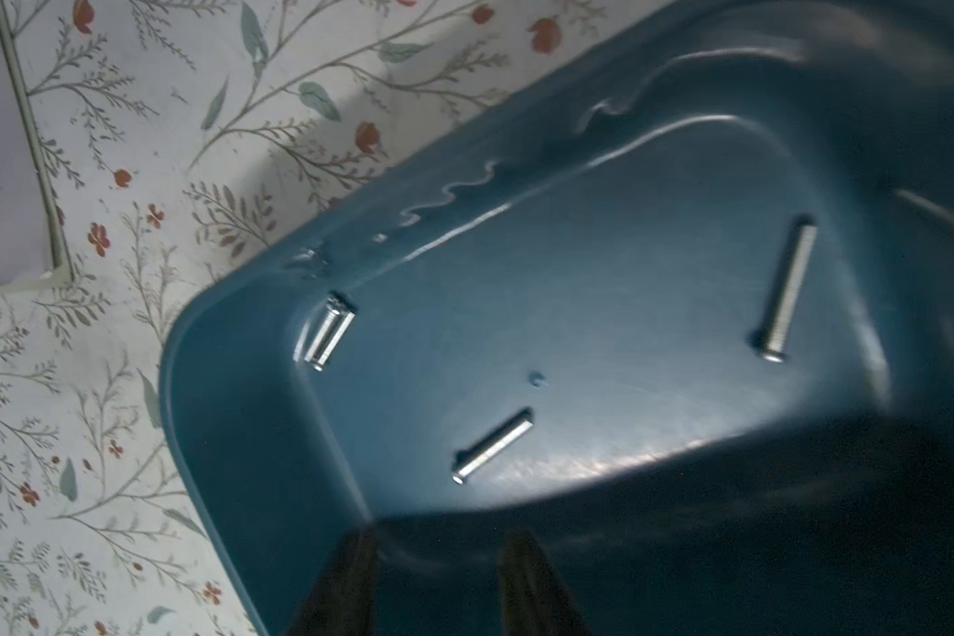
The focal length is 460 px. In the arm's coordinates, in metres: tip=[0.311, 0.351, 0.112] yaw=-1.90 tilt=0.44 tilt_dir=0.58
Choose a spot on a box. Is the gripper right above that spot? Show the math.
Box: at (234, 429)
Spot straight below the gripper: (530, 376)
Error right in the image ≈ -0.110 m
Error up in the image ≈ -0.019 m
Image right, in the arm's axes = (cos(yaw), sin(yaw)) = (cos(-1.90), sin(-1.90)) = (-0.323, -0.946)
Image up, in the arm's axes = (-sin(yaw), cos(yaw)) = (0.946, -0.323)
Move = error right × image right + error up × image up = -0.110 × (-0.323, -0.946) + (-0.019) × (0.946, -0.323) = (0.018, 0.110) m
New position = tip + move = (0.311, 0.351) + (0.018, 0.110) = (0.329, 0.461) m
Length of the move = √(0.018² + 0.110²) = 0.111 m
Lined up (within 0.02 m)? 0.111 ≥ 0.02, so no
